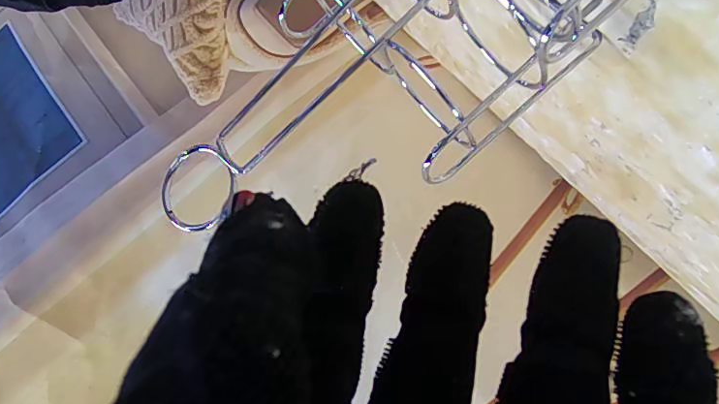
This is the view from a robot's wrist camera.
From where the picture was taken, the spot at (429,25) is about 42 cm away.
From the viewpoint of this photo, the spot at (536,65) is 32 cm away.
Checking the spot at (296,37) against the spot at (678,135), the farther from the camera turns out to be the spot at (296,37).
